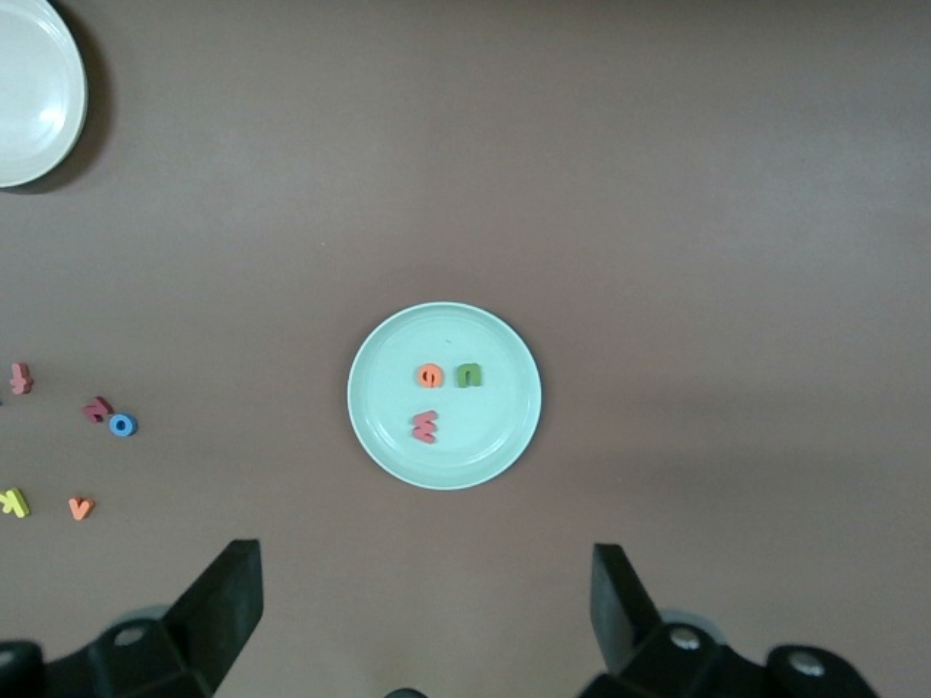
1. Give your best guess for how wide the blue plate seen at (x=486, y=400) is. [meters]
Probably around 0.198 m.
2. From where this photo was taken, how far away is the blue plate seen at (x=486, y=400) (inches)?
23.5 in, roughly.
